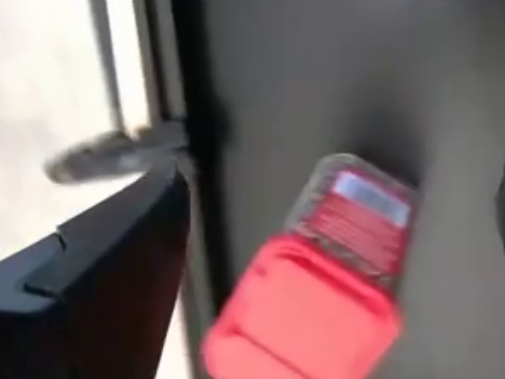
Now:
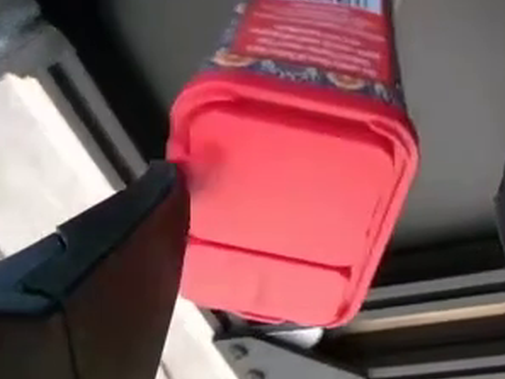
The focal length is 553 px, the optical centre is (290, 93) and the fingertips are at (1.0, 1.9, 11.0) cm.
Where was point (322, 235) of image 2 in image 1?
[317, 358]
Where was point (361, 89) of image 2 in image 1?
[375, 276]
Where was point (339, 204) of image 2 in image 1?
[337, 343]
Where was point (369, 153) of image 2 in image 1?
[368, 317]
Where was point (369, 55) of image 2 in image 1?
[387, 255]
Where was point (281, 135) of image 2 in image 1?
[321, 289]
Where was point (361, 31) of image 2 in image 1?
[387, 237]
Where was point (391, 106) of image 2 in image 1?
[390, 291]
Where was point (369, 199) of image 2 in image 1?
[358, 346]
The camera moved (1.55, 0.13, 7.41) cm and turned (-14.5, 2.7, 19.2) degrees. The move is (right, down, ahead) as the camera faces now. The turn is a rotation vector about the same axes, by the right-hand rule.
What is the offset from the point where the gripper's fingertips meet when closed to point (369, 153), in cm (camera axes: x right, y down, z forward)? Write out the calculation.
In image 1: (368, 317)
Lens distortion: small, but the shift is too small to rely on once the turn is undone
Depth ≈ 9.8 cm
Right of the camera = (x - centre x) * depth / focal length = (369 - 290) * 9.8 / 553 = 1.4 cm
Down from the camera = (y - centre y) * depth / focal length = (153 - 93) * 9.8 / 553 = 1.1 cm
Offset = (right, down, depth) - fingertips = (1.4, 1.1, 9.8) - (1.0, 1.9, 11.0) = (0.4, -0.8, -1.2) cm
If I closed now, would that point be between the fingertips? maybe
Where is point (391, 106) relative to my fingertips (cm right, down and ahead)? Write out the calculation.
In image 1: (390, 291)
Lens distortion: small
With the camera's turn undone = (390, 291) rotated by (14.5, -2.7, -19.2) degrees = (393, 108)
Disparity in x = 393 - 391 = 2 px, too small to triangulate
Depth ≈ 10.1 cm
Right of the camera = (x - centre x) * depth / focal length = (391 - 290) * 10.1 / 553 = 1.8 cm
Down from the camera = (y - centre y) * depth / focal length = (106 - 93) * 10.1 / 553 = 0.2 cm
Offset = (right, down, depth) - fingertips = (1.8, 0.2, 10.1) - (1.0, 1.9, 11.0) = (0.8, -1.7, -0.9) cm
If I closed now, would that point be between the fingertips? no
